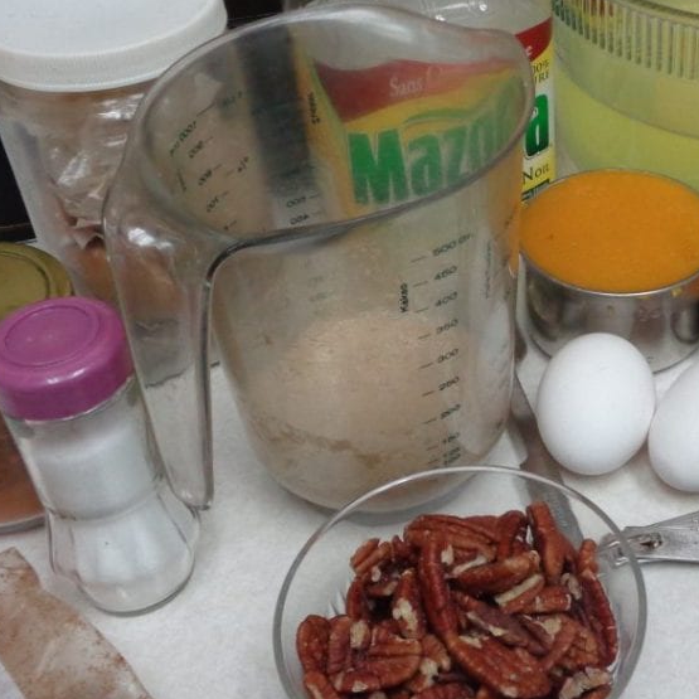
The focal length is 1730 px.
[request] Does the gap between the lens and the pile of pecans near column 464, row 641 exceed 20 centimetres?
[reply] Yep
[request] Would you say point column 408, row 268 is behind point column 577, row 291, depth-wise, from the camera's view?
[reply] Nope
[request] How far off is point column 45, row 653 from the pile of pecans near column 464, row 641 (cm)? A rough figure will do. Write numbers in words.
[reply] Fourteen centimetres
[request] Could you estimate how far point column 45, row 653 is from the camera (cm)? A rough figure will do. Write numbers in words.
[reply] Fifty-eight centimetres
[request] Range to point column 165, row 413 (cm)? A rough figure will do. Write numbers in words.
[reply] Fifty-six centimetres
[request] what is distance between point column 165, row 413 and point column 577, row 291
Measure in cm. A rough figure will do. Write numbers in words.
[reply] Eighteen centimetres
